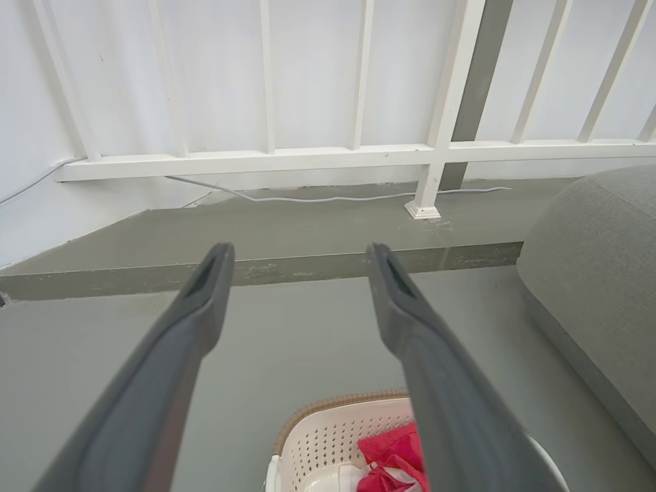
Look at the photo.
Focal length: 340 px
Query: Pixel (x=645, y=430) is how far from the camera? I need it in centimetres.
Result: Estimated at 47.7 centimetres.
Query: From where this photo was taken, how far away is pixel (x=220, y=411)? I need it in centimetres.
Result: About 53.8 centimetres.
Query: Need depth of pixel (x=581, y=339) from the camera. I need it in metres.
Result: About 0.558 metres from the camera.
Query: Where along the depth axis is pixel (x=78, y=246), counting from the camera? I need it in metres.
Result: Looks like 0.726 metres.
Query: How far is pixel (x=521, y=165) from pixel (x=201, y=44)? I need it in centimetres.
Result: Roughly 101.6 centimetres in a straight line.
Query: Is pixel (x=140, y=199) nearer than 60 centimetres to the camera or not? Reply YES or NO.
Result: NO
